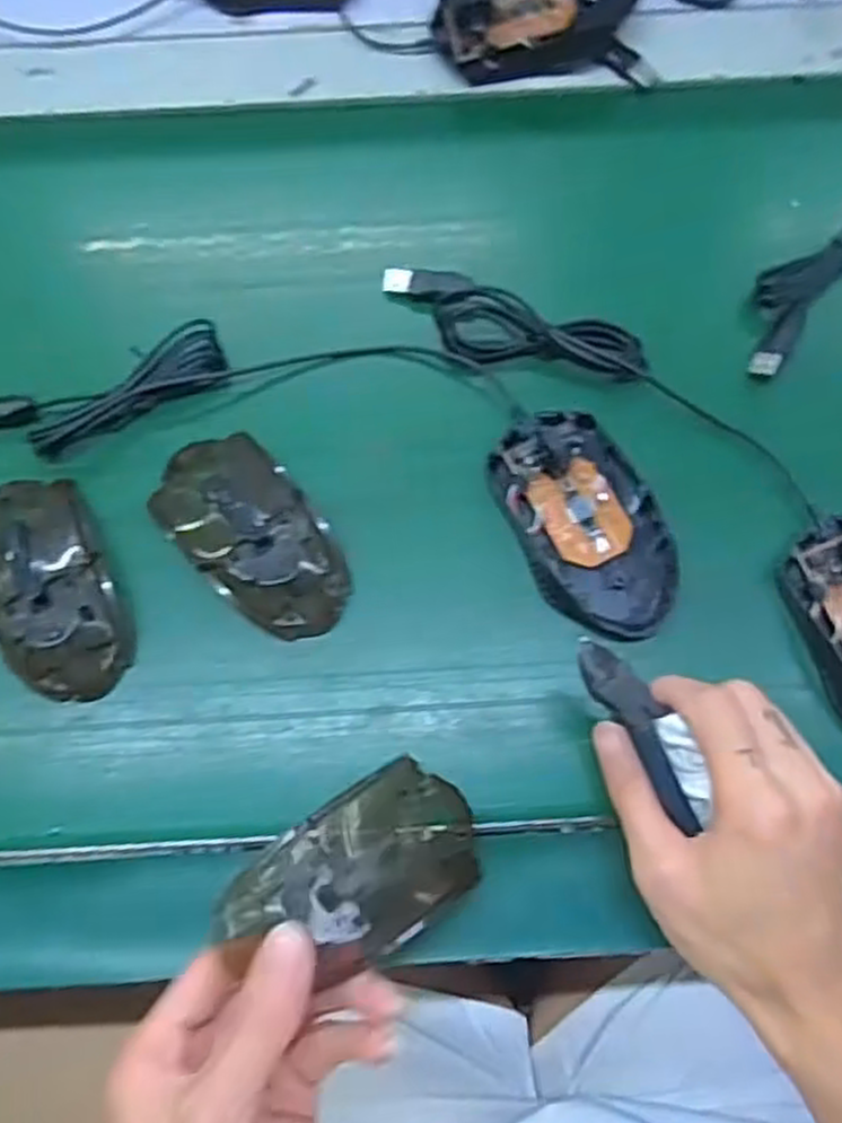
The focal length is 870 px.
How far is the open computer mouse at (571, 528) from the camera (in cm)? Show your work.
Edges: (535, 414), (645, 640)
Actual size ≈ 11.6 cm
Apparent size = √((645 - 535)² + (640 - 414)²) = 251 px
Distance = focal length × actual size / apparent size = 870 × 11.6 / 251 = 40.2 cm
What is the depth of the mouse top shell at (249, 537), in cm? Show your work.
Edges: (179, 449), (335, 627)
Actual size ≈ 10.9 cm
Apparent size = √((335 - 179)² + (627 - 449)²) = 237 px
Distance = focal length × actual size / apparent size = 870 × 10.9 / 237 = 40.0 cm
